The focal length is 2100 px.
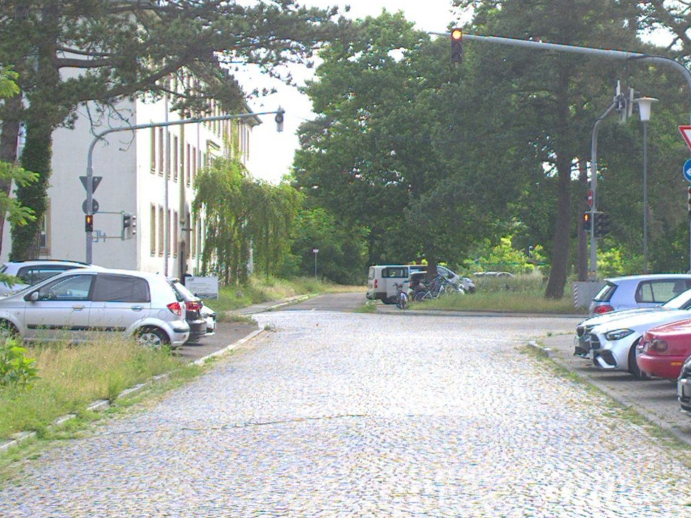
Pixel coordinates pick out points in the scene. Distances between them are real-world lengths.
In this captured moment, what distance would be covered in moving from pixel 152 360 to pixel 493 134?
5076 centimetres

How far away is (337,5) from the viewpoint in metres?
53.8

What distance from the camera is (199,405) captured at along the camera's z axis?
915 inches

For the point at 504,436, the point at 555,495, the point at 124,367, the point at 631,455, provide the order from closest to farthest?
1. the point at 555,495
2. the point at 631,455
3. the point at 504,436
4. the point at 124,367

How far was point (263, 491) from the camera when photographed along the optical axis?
14171mm

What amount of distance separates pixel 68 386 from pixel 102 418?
0.87 metres

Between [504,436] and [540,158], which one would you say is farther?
[540,158]

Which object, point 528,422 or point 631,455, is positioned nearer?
point 631,455

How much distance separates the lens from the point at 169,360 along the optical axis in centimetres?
3004

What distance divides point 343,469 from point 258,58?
37891 mm

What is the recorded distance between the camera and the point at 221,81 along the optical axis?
5843 cm

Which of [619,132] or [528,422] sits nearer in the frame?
[528,422]

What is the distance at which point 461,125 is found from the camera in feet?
257

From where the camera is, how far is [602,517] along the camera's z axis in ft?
42.8

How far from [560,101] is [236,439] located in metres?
60.5

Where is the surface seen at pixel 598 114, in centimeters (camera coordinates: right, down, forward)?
(943, -536, 7793)

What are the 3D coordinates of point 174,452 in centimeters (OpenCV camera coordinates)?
(-142, 160, 1753)

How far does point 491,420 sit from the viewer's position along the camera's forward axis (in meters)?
21.0

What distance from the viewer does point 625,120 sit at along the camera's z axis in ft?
246

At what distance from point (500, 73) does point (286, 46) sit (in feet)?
72.9

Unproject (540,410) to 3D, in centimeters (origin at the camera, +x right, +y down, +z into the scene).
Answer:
(212, 164, 2271)

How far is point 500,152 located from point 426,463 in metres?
62.2

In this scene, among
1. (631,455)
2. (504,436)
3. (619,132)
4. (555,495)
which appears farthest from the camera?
(619,132)
